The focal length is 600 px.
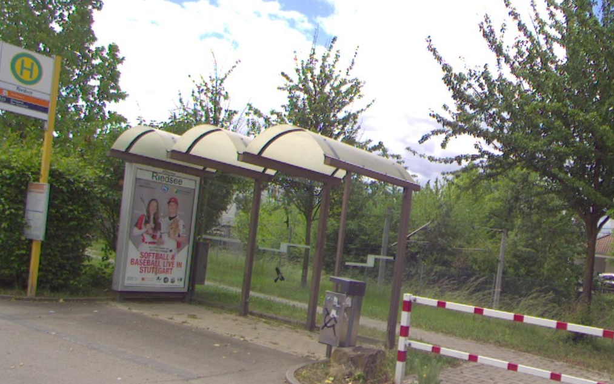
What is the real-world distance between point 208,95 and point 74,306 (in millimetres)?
15666

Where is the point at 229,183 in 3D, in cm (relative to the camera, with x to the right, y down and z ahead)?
(-147, -14, 1242)

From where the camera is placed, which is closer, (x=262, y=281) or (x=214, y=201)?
(x=214, y=201)

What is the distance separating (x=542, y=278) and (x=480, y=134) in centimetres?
2536

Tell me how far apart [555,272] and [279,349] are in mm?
30111

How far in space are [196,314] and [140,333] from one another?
2145mm

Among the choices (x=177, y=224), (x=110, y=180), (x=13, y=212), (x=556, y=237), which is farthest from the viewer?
(x=556, y=237)

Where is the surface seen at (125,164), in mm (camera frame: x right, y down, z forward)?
(-3020, -407, 11165)

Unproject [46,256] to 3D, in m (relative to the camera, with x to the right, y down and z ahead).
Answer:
(-4.04, 1.02, 10.36)

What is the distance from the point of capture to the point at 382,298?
1759 centimetres

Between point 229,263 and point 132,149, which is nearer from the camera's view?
point 132,149

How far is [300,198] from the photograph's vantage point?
56.7 feet

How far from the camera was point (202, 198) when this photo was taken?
11.4 metres

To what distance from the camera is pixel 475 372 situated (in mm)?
6946

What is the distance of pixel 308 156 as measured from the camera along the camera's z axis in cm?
880

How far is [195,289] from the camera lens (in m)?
11.3

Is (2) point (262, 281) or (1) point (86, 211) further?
(2) point (262, 281)

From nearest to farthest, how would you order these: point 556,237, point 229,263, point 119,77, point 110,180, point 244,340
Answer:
point 244,340, point 110,180, point 119,77, point 229,263, point 556,237

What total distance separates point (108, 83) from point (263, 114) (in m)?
4.14

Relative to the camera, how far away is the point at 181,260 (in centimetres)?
1113

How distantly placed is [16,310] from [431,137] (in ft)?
27.7

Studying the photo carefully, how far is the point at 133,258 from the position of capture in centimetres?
1046

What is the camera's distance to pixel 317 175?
29.8 feet
